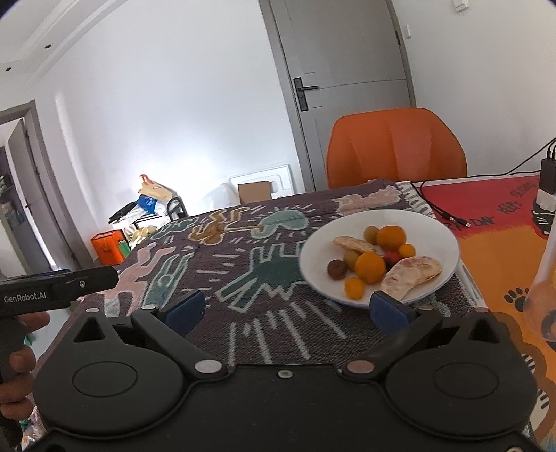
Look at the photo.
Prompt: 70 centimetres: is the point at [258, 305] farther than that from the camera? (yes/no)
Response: no

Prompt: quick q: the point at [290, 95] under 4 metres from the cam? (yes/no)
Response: yes

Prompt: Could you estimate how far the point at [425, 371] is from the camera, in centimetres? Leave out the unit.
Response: 5.0

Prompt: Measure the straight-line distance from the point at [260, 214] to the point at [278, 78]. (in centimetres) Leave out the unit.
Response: 135.2

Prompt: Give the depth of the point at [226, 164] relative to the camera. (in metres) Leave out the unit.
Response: 1.847

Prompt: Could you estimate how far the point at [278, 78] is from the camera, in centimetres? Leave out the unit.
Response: 151.9

